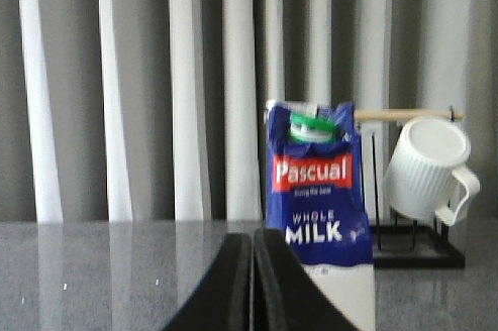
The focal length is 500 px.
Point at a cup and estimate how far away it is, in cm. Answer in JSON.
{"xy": [425, 172], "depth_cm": 54.0}
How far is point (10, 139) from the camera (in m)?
0.816
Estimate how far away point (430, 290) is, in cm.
52.5
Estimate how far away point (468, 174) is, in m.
0.533
